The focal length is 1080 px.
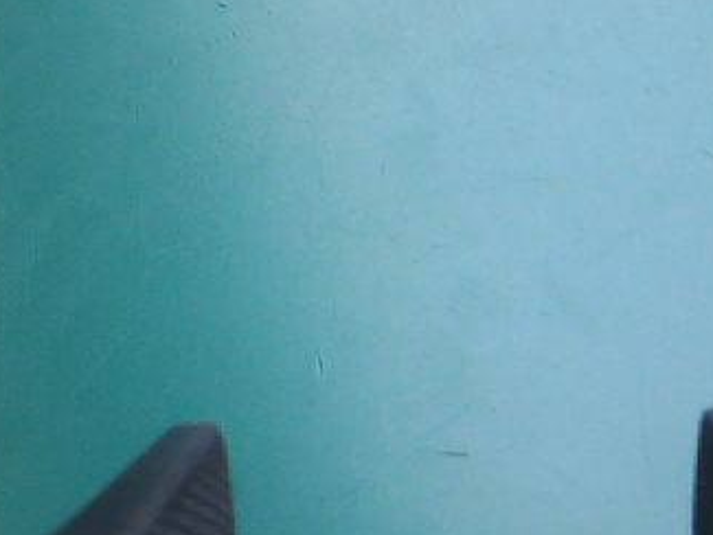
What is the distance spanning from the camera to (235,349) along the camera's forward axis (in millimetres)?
354

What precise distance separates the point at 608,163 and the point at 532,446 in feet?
0.33

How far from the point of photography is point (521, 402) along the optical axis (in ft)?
1.12

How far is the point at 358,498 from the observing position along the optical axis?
13.28 inches

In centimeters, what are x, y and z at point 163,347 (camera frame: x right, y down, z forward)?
(-6.1, 2.5, 35.6)

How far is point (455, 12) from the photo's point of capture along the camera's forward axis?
0.39 metres

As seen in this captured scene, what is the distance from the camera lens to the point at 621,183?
364mm

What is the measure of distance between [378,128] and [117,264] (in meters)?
0.10

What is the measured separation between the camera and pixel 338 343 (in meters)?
0.35

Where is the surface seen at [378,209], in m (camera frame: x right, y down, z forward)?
(0.007, -0.020, 0.366)

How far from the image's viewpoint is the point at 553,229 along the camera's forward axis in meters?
0.36

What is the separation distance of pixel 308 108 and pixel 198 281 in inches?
2.82

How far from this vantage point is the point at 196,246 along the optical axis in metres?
0.37

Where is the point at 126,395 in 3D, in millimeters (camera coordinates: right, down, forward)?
(-72, 40, 352)

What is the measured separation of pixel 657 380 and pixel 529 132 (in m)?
0.10

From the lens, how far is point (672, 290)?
35.1 cm

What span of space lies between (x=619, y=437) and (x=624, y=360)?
0.03m

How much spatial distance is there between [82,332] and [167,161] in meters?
0.06
